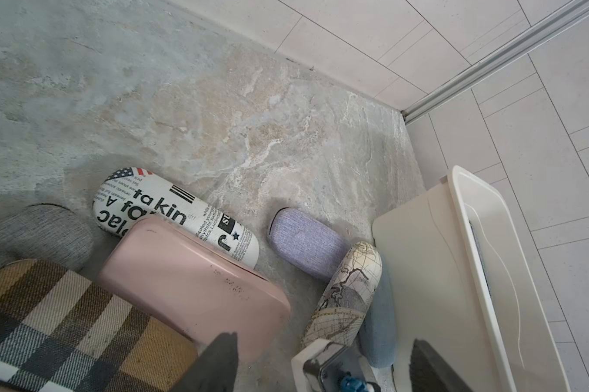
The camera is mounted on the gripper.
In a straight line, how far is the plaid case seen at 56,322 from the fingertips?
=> roughly 189 mm
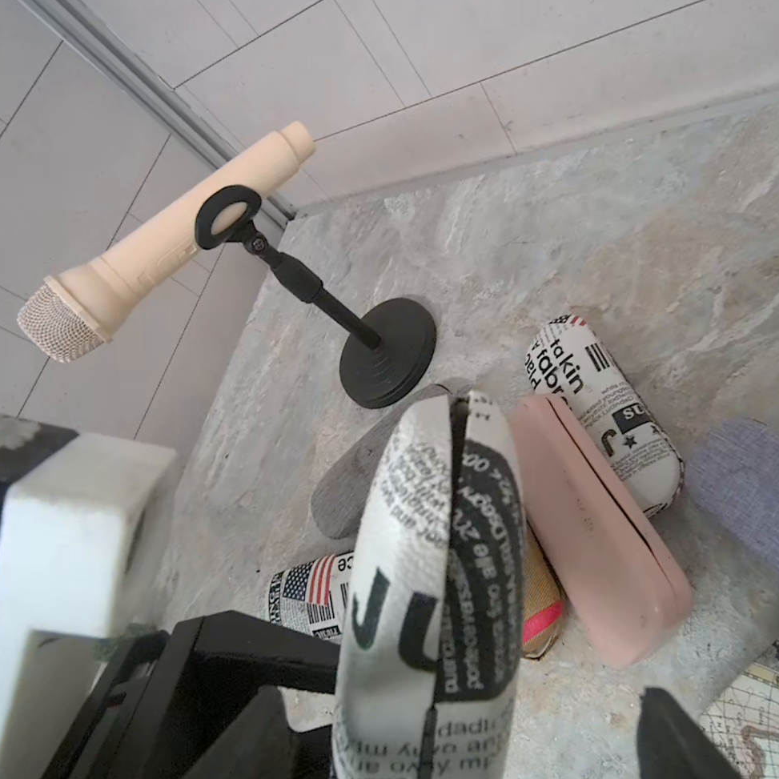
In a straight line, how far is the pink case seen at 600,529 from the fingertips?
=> roughly 236 mm
